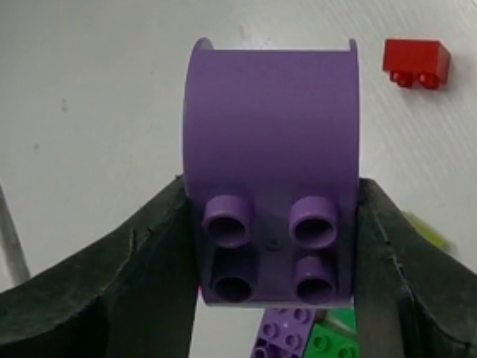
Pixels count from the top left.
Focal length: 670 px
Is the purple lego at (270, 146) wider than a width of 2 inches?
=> Nope
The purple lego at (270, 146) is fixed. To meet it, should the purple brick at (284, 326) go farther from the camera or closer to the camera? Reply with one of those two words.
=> Closer
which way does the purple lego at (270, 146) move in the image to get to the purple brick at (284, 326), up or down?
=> Down
